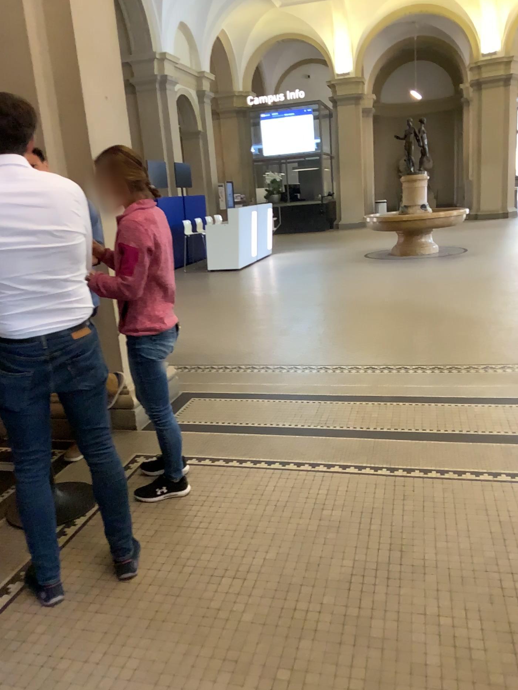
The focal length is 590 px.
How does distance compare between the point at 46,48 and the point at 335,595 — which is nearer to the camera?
the point at 335,595

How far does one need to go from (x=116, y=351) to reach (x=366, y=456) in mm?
1795

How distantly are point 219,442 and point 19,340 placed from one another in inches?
67.0

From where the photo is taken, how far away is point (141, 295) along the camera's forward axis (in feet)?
8.36

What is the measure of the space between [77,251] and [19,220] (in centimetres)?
21

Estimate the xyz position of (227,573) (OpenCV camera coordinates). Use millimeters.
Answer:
(-123, 885, 2287)

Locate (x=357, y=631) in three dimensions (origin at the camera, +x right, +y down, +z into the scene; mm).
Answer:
(325, 942, 1936)

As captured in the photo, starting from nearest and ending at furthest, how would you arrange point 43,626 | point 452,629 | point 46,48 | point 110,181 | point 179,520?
1. point 452,629
2. point 43,626
3. point 110,181
4. point 179,520
5. point 46,48

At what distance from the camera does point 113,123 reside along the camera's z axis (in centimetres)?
354

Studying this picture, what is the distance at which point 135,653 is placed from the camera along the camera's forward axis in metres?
1.91

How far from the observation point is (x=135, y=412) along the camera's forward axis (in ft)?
11.9

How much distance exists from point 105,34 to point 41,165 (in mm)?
1891

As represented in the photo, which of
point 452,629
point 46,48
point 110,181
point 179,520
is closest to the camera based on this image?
point 452,629

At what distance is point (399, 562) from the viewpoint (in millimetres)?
2272

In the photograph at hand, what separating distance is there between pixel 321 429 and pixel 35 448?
1909 mm

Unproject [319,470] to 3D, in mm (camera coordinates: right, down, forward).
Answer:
(313, 656, 3079)

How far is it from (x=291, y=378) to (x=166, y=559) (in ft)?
7.47

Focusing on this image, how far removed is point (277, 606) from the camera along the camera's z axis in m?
2.08

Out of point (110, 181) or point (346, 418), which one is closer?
point (110, 181)

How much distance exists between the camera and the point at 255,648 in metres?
1.90

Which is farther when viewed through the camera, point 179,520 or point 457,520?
point 179,520

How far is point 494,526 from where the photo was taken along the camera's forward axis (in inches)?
96.5

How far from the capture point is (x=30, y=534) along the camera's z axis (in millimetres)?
2152
